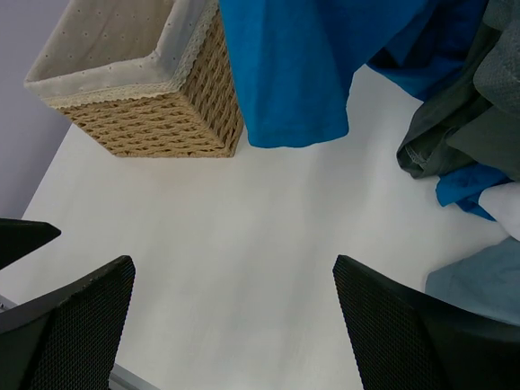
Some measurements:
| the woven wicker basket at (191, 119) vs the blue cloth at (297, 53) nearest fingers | the blue cloth |
